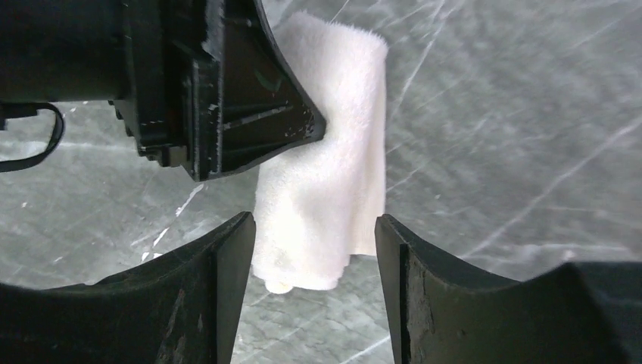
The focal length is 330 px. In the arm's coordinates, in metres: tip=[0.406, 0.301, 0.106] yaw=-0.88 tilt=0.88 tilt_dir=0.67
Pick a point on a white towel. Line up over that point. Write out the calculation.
White towel: at (322, 182)
Going straight down, the gripper lands at: (315, 211)
Error right in the picture ≈ 0.004 m
Error up in the picture ≈ 0.017 m
Picture right, in the arm's axes = (cos(yaw), sin(yaw)) = (cos(-0.88), sin(-0.88)) = (0.637, -0.771)
Picture up, in the arm's axes = (-sin(yaw), cos(yaw)) = (0.771, 0.637)
Move = error right × picture right + error up × picture up = 0.004 × (0.637, -0.771) + 0.017 × (0.771, 0.637) = (0.016, 0.008) m
Goal = tip + move = (0.406, 0.301) + (0.016, 0.008) = (0.422, 0.309) m
Length of the move = √(0.016² + 0.008²) = 0.018 m
Already lined up (within 0.02 m)? 0.018 < 0.02, so yes
